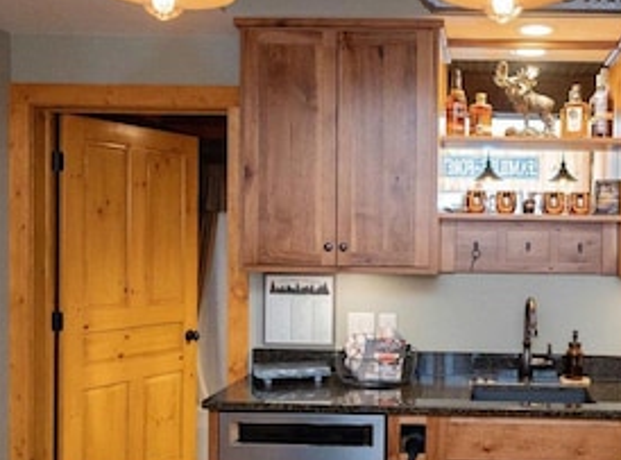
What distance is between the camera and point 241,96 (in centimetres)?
321

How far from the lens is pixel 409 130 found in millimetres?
3012

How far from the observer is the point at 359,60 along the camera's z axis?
10.1 feet

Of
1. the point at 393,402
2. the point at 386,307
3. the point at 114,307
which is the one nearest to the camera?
the point at 393,402

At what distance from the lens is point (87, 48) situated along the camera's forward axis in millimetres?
3606

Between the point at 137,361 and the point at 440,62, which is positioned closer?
the point at 440,62

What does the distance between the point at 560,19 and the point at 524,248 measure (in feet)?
3.24

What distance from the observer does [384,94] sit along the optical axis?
305 cm

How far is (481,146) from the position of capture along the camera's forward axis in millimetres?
3244

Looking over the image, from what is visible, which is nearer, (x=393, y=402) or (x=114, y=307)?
(x=393, y=402)

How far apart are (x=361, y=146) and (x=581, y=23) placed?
110cm

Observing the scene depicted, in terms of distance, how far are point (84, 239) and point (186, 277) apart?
768 millimetres

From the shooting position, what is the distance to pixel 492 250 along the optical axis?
307 centimetres

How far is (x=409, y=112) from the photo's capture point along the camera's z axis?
302cm

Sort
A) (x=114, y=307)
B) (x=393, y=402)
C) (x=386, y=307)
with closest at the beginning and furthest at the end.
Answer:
1. (x=393, y=402)
2. (x=386, y=307)
3. (x=114, y=307)

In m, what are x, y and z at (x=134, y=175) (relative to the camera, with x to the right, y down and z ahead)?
(-0.92, -0.29, 4.21)

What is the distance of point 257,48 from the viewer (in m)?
3.18

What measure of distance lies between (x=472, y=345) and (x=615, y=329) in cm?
67

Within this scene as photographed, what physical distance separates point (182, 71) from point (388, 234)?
1244 millimetres

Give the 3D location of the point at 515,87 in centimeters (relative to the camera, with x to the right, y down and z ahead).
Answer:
(97, -67, 328)

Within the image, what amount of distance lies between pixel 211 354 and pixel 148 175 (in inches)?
52.6

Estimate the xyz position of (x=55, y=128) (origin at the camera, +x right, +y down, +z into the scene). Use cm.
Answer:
(-118, -48, 381)

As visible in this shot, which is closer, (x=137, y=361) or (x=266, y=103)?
(x=266, y=103)
